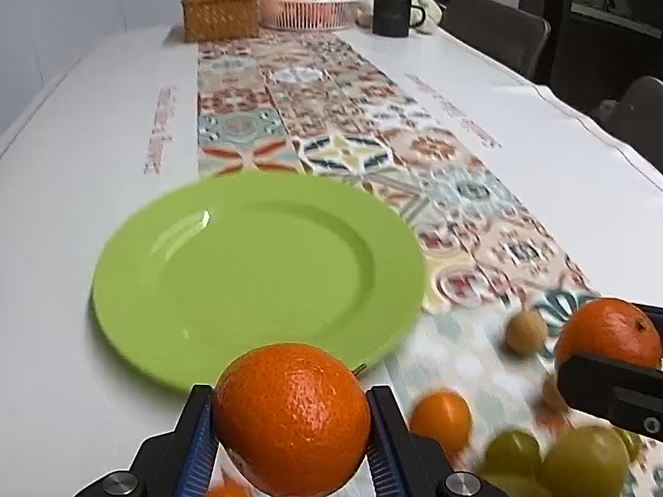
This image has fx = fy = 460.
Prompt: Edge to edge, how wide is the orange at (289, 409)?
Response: About 1.4 in.

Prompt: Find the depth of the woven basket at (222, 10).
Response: About 32.3 in.

